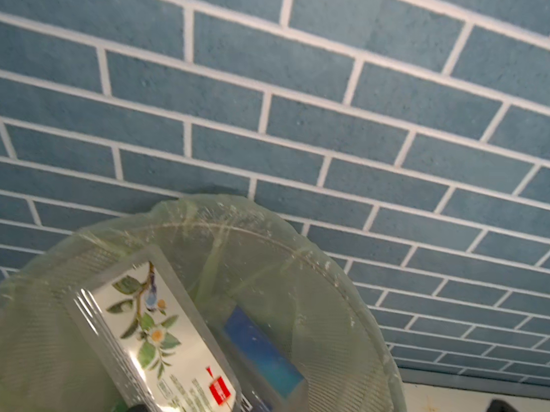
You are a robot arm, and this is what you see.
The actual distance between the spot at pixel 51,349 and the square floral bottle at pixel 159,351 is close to 3.5 in.
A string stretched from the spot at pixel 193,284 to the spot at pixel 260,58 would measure 7.2 in.
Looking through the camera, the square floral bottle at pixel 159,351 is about 8.9 in away.
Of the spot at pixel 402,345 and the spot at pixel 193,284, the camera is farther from the spot at pixel 402,345.
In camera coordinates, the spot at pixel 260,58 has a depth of 10.3 in.
